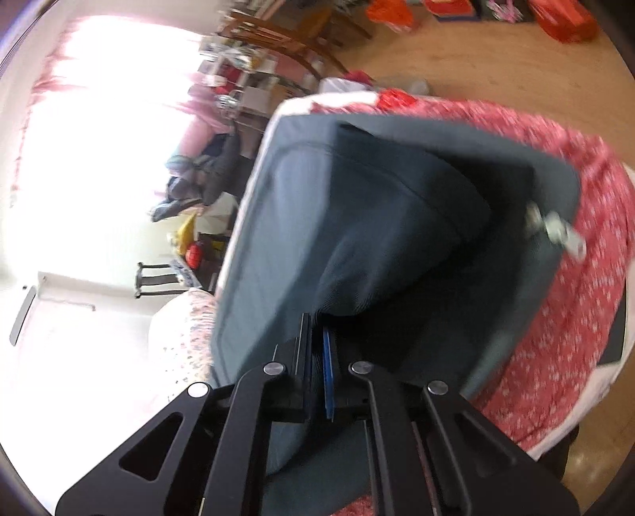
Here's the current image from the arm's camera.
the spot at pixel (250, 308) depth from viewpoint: 37.0 cm
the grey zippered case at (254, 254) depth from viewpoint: 38.2 cm
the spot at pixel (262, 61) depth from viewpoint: 136.8 cm
